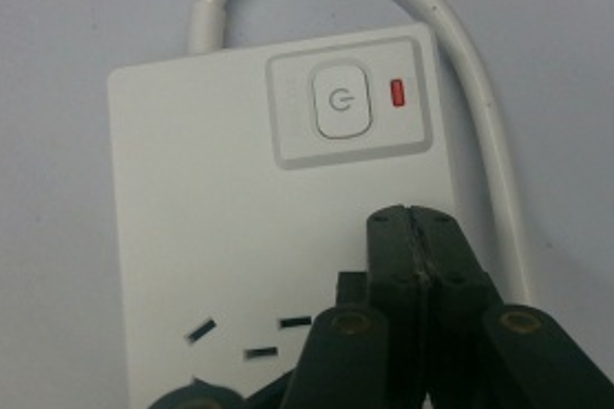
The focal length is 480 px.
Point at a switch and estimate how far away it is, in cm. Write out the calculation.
Position in the image: (339, 80)
Edges: (337, 65), (345, 135)
Apparent span = √((345 - 337)² + (135 - 65)²) = 70 px
Real span ≈ 1.7 cm
Depth = focal length · real span / apparent span = 480 · 1.7 / 70 = 11.7 cm
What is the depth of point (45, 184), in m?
0.148
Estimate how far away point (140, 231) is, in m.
0.119
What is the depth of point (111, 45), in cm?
15.0
